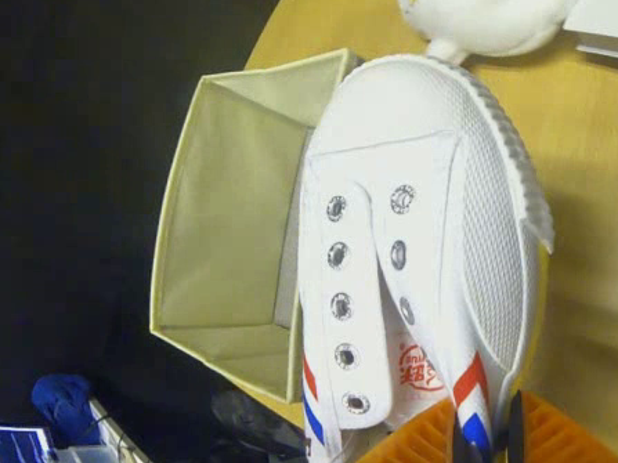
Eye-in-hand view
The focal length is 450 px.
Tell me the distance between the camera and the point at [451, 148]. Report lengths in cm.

Roughly 12.3cm from the viewpoint.

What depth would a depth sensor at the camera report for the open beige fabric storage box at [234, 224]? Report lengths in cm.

The depth is 47.7cm.

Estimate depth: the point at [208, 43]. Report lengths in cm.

98.7cm, roughly.

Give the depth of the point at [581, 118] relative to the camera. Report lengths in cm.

Close to 33.2cm.

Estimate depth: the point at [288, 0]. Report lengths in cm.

The depth is 69.4cm.

